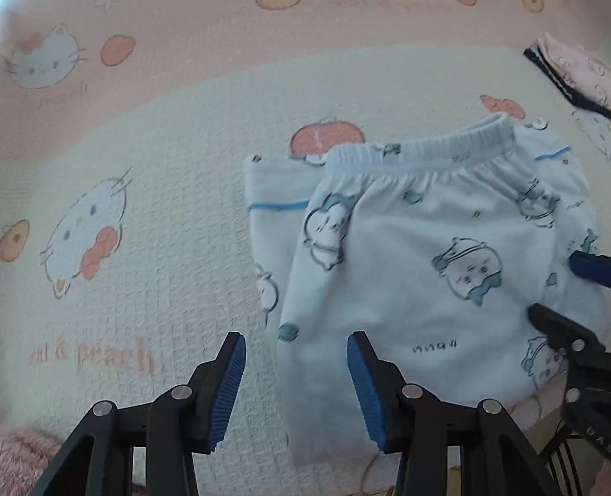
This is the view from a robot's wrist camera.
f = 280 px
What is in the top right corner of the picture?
It looks like a small stack of folded fabric, with a pink printed piece on top of a dark one.
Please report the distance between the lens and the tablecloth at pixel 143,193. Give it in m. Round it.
The depth is 0.23 m.
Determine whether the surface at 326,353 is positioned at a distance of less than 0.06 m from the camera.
No.
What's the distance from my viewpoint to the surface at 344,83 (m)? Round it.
I'd estimate 0.26 m.
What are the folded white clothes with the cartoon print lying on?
A padded-looking cover with a cartoon cat print
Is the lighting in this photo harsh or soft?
The lighting is soft and a little dim, with no harsh glare.
